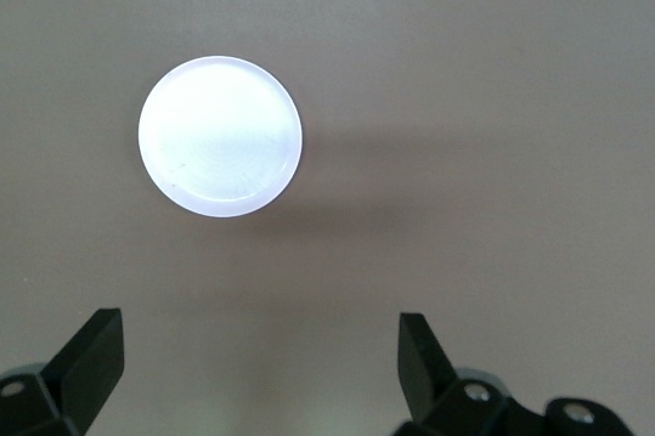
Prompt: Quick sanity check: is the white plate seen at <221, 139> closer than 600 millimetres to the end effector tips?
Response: Yes

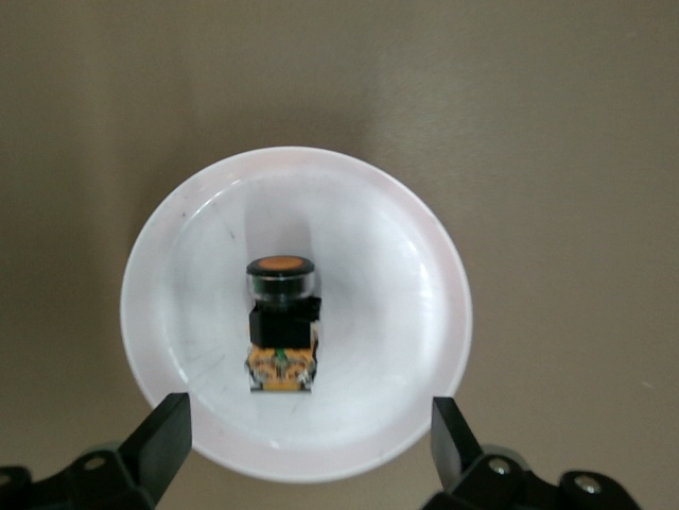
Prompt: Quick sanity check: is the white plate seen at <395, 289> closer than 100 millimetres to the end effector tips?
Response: Yes

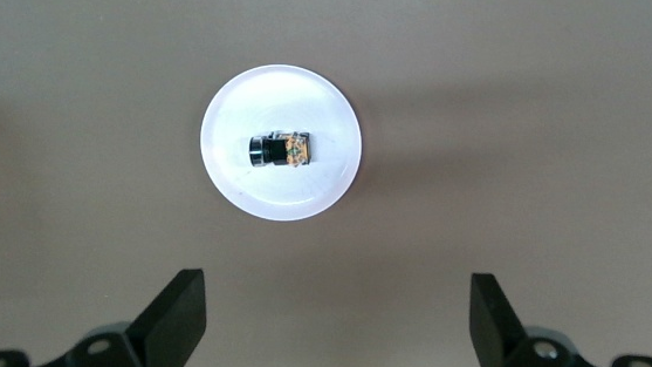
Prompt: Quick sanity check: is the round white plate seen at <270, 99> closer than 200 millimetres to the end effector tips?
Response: No

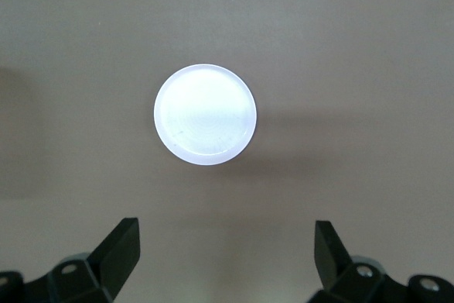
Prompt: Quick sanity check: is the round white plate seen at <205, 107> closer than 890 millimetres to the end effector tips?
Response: Yes

